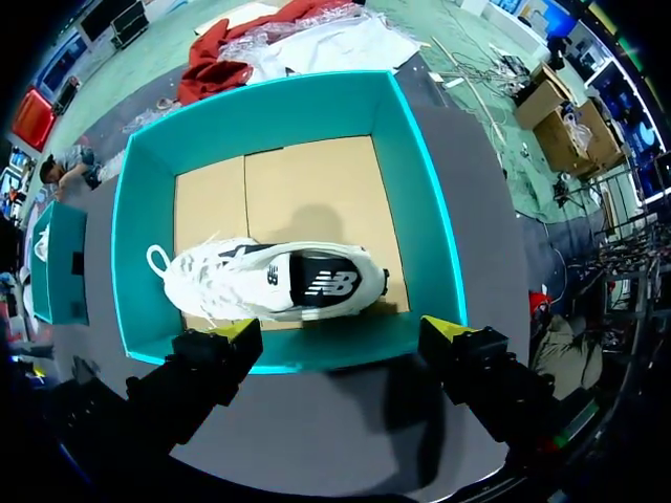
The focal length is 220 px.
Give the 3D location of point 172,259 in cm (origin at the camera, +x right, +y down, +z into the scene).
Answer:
(-26.6, 2.8, 28.5)

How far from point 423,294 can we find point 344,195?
17.4cm

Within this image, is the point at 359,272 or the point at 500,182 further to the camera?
the point at 500,182

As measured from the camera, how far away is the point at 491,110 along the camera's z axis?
1316 millimetres

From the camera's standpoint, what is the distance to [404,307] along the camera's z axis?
0.296 metres

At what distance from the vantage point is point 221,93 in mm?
193

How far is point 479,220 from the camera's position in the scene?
1.080 feet

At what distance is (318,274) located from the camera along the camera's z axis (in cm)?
25.4

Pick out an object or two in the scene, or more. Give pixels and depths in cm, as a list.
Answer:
- white shoe [278, 281]: 19.1 cm

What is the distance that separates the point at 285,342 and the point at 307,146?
0.280m

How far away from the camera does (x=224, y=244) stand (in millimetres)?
236

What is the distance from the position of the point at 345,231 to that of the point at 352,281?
85mm

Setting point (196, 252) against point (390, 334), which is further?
point (196, 252)

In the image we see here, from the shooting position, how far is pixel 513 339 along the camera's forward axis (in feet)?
0.973

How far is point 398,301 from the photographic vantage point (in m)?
0.297

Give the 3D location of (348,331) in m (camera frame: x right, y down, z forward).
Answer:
(0.012, 0.103, 0.240)

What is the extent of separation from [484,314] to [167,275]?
48.8 centimetres

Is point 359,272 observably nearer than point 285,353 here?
No
